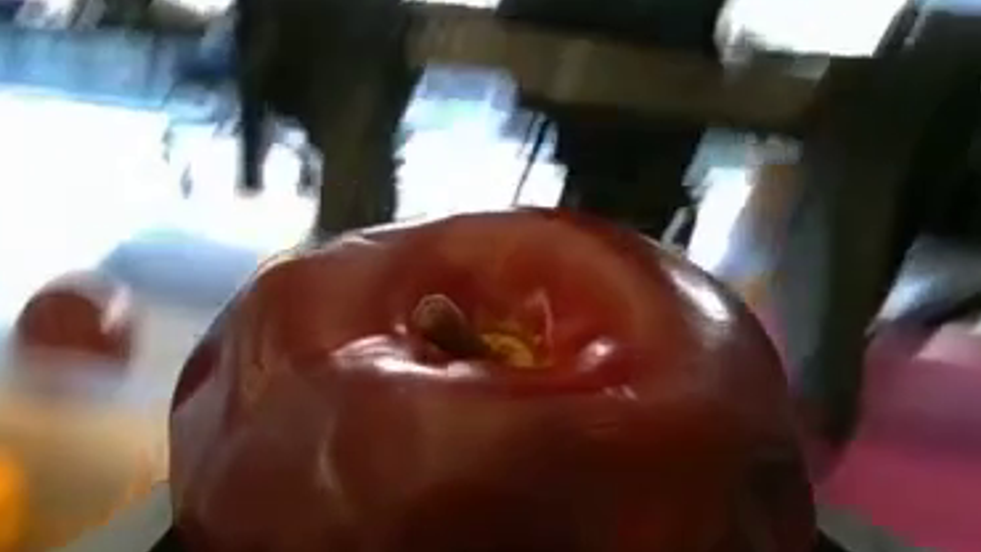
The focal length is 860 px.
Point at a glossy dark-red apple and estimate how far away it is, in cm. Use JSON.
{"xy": [491, 513], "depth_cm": 7.8}
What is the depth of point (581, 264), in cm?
10.0
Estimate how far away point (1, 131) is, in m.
3.290
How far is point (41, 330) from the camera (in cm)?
45.6
